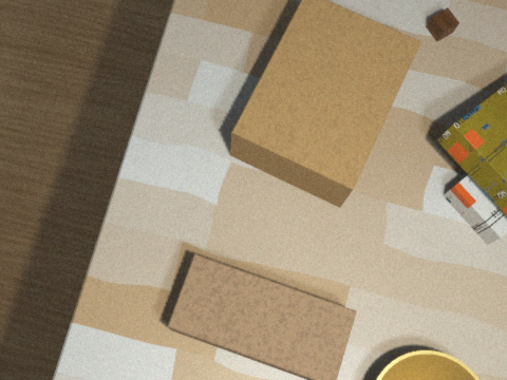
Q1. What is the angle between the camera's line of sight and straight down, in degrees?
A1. 16°

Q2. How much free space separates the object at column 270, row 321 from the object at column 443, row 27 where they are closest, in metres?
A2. 0.272 meters

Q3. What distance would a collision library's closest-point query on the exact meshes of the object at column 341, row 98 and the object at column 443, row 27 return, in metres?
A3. 0.047 meters

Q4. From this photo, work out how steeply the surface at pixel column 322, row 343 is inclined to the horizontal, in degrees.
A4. 0°

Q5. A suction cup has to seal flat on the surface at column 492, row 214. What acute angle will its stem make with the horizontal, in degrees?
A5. 90°

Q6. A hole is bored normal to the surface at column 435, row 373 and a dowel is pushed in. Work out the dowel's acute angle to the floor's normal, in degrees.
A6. 59°

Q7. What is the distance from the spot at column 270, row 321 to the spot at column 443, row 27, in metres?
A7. 0.313 meters

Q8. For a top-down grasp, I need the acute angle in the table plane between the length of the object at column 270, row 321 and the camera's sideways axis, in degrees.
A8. 19°

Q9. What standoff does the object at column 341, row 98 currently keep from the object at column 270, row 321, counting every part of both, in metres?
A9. 0.087 meters

